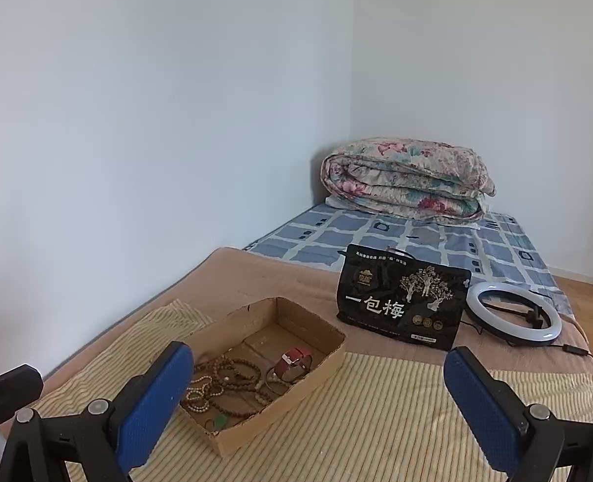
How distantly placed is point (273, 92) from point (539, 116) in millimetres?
1411

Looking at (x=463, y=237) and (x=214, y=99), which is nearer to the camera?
(x=214, y=99)

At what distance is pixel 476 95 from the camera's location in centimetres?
128.7

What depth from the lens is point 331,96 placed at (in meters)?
1.38

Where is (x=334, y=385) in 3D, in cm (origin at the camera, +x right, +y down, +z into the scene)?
(5.6, 22.0, 42.1)

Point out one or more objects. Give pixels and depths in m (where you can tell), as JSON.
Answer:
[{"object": "pouch", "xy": [400, 301], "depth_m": 0.515}, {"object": "box", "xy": [309, 374]}]

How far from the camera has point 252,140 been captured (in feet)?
2.94

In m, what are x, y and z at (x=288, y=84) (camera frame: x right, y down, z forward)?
(-0.036, -0.574, 1.010)

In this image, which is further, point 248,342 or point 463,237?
point 463,237

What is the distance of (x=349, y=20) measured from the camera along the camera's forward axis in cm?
139.3

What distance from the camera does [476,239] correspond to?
1020 mm

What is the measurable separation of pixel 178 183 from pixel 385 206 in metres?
0.88

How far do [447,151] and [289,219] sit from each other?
2.324ft

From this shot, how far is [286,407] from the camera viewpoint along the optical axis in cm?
36.1

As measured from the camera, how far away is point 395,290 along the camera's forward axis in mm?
520

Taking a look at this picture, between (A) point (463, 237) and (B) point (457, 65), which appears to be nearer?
(A) point (463, 237)

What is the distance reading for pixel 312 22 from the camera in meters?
1.05

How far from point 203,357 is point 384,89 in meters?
1.61
